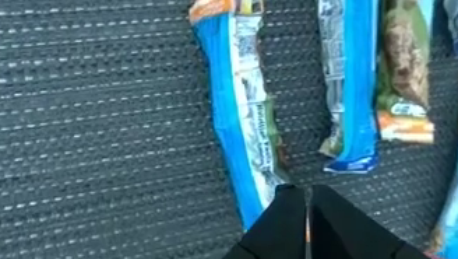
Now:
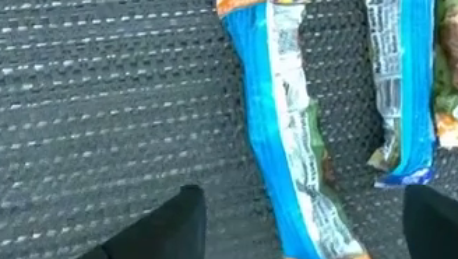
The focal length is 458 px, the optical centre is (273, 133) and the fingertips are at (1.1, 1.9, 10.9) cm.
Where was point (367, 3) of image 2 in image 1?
[320, 14]
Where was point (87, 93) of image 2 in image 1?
[78, 85]
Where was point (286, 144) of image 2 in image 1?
[245, 132]
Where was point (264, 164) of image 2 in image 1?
[226, 148]
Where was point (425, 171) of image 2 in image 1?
[368, 159]
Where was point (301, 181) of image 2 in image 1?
[257, 163]
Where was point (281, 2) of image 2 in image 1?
[242, 13]
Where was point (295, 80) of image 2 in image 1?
[252, 78]
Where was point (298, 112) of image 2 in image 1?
[255, 105]
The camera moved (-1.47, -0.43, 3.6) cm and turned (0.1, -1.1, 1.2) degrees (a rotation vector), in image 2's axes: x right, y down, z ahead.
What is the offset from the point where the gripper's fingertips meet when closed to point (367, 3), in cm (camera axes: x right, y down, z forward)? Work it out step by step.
In image 1: (320, 14)
Lens distortion: small
Corrected for the turn = (320, 14) rotated by (-0.1, 1.1, -1.2) degrees = (326, 14)
Disparity in x = 326 - 367 = -41 px
Pixels from centre = 326 - 273 = 53 px
Depth = (focal length * move right - pixels from centre * move ahead) / disparity = (458 * (-1.47) - 53 * 3.6) / (-41) = (-673.26 - 190.8) / (-41) = -864.06 / (-41) = 21.1 cm
Right of the camera = (x - centre x) * depth / focal length = (367 - 273) * 21.1 / 458 = 4.3 cm
Down from the camera = (y - centre y) * depth / focal length = (3 - 133) * 21.1 / 458 = -6.0 cm
Offset = (right, down, depth) - fingertips = (4.3, -6.0, 21.1) - (1.1, 1.9, 10.9) = (3.2, -7.9, 10.2) cm
Would the fingertips close on that exact spot? no
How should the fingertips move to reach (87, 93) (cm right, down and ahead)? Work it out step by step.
In image 1: (78, 85)
Lens distortion: small
Corrected for the turn = (78, 85) rotated by (-0.1, 1.1, -1.2) degrees = (87, 90)
Disparity in y = 90 - 93 = -3 px, too small to triangulate
Depth ~ 17.6 cm
Right of the camera = (x - centre x) * depth / focal length = (87 - 273) * 17.6 / 458 = -7.1 cm
Down from the camera = (y - centre y) * depth / focal length = (93 - 133) * 17.6 / 458 = -1.5 cm
Offset = (right, down, depth) - fingertips = (-7.1, -1.5, 17.6) - (1.1, 1.9, 10.9) = (-8.2, -3.4, 6.7) cm
Would the fingertips close on that exact spot? no
